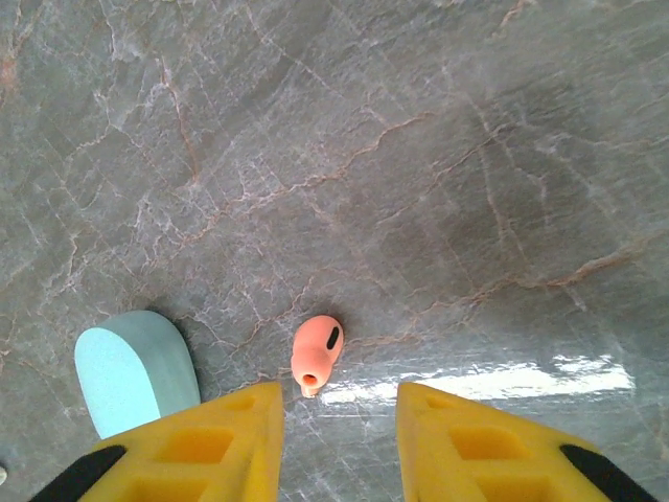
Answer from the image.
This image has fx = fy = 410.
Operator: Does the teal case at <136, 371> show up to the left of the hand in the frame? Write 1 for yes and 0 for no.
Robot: 1
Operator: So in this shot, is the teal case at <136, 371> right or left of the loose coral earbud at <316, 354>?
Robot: left
